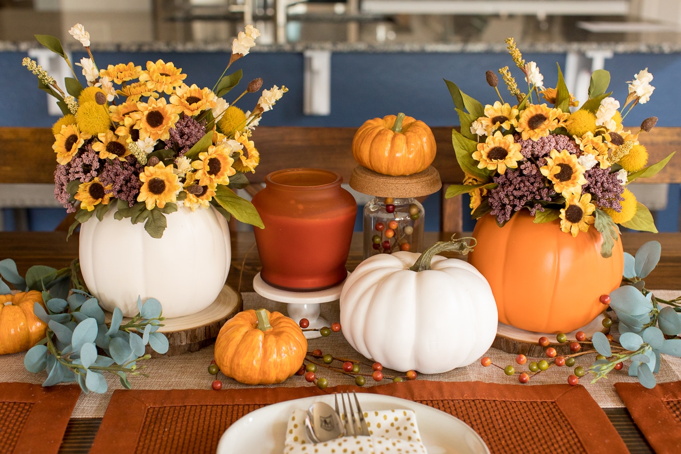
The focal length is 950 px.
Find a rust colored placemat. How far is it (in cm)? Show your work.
Pixel: (462, 401)
Opposite edges: (102, 421), (605, 417)
Apparent size = √((605 − 102)² + (421 − 417)²) = 503 px
Physical size ≈ 51.8 cm
Distance = focal length × physical size ÷ apparent size = 950 × 51.8 ÷ 503 = 97.8 cm
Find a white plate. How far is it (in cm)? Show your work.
Pixel: (276, 420)
Opposite edges: (230, 426), (471, 428)
Apparent size = √((471 − 230)² + (428 − 426)²) = 241 px
Physical size ≈ 23.4 cm
Distance = focal length × physical size ÷ apparent size = 950 × 23.4 ÷ 241 = 92.2 cm
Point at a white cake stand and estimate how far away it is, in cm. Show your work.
Pixel: (301, 303)
Opposite edges: (253, 286), (330, 324)
Apparent size = √((330 − 253)² + (324 − 286)²) = 86 px
Physical size ≈ 10.2 cm
Distance = focal length × physical size ÷ apparent size = 950 × 10.2 ÷ 86 = 112.7 cm
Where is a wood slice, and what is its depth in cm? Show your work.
Pixel: (197, 324)
Opposite edges: (146, 352), (242, 303)
Apparent size = √((242 − 146)² + (352 − 303)²) = 108 px
Physical size ≈ 12.7 cm
Distance = focal length × physical size ÷ apparent size = 950 × 12.7 ÷ 108 = 111.7 cm
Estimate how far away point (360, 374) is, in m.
1.067
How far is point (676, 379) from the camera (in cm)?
105.4
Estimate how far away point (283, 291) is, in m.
1.132
